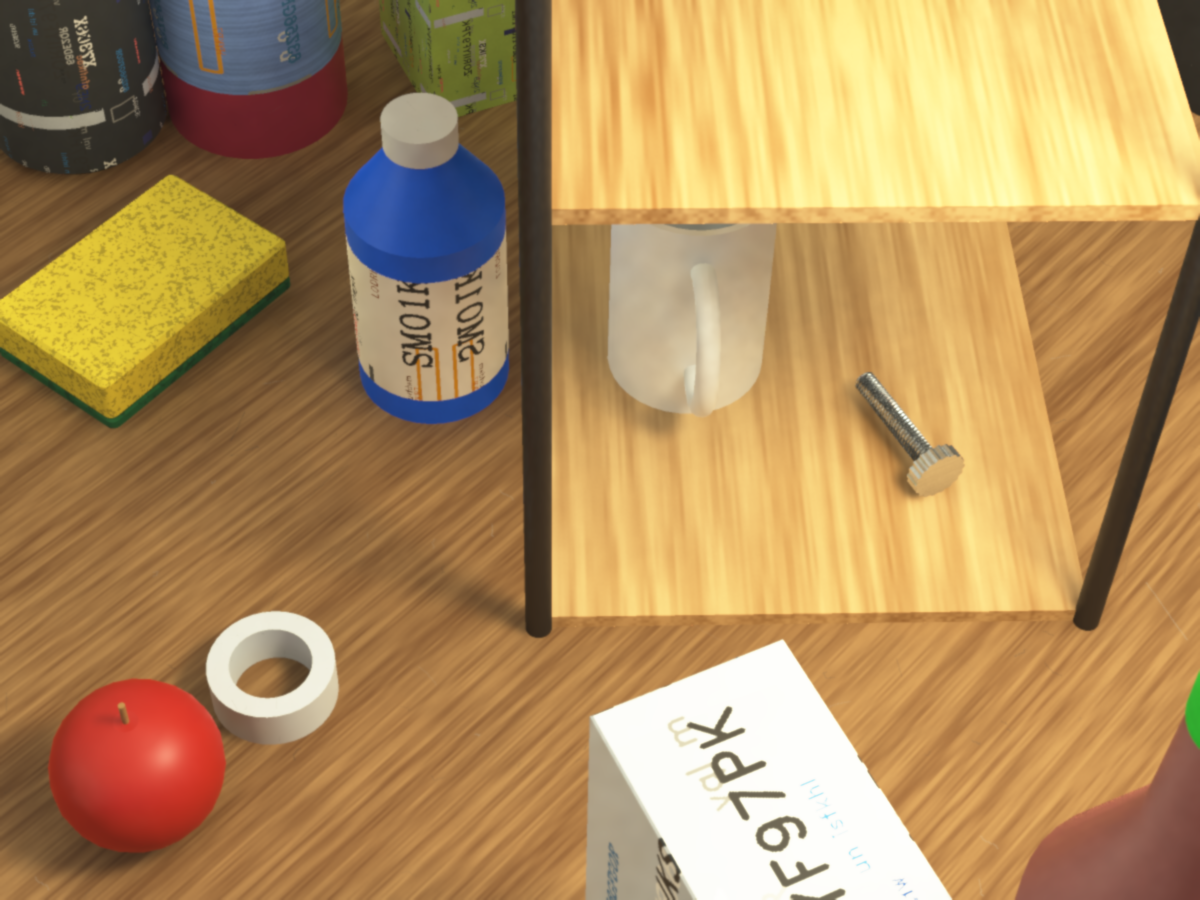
Q: Distance, the bottle at (428, 268) to the sponge at (142, 300)?
A: 15.1cm.
Q: Would the bolt at (926, 459) be more than 60cm from the camera in this shot?
A: Yep.
Q: The surface at (437, 171) is how far from the camera?
A: 85.2cm.
Q: how far between the surface at (297, 52) and the bolt at (926, 459)
A: 35.1cm.
Q: What's the camera depth reading for the sponge at (142, 300)?
A: 94.0cm.
Q: Does the bottle at (428, 268) sit beyond the 40cm mark from the camera?
A: Yep.
Q: Say the depth of the surface at (297, 52).
A: 100.5cm.
